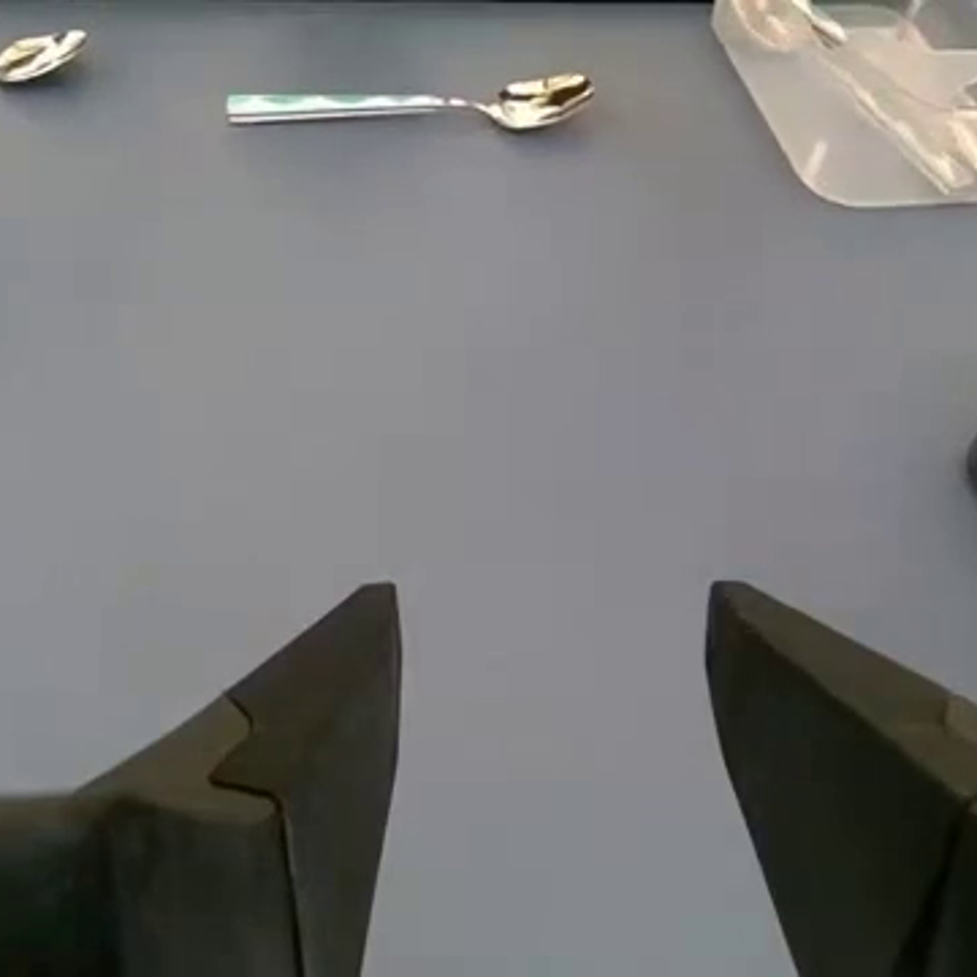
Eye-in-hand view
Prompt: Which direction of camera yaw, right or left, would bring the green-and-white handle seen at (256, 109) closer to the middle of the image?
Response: Left.

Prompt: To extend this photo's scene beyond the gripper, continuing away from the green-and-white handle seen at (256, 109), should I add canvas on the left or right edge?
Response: Right.

